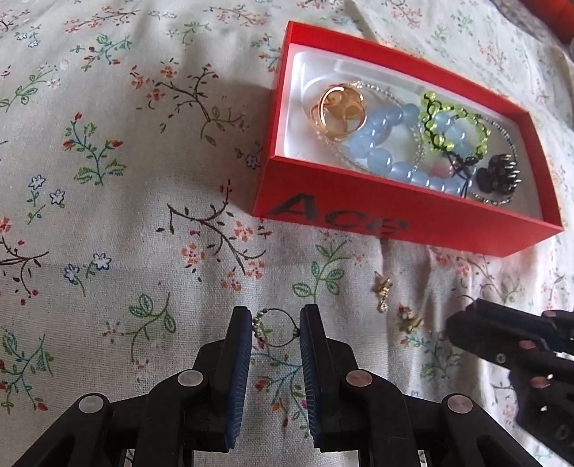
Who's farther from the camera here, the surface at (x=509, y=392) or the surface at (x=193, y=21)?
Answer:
The surface at (x=193, y=21).
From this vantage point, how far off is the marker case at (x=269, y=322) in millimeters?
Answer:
Marker case not visible.
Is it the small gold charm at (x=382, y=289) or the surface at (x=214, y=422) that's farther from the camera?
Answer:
The small gold charm at (x=382, y=289).
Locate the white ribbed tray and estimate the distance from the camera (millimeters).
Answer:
Not visible.
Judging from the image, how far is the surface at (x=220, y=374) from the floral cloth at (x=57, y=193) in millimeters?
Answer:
128 mm.
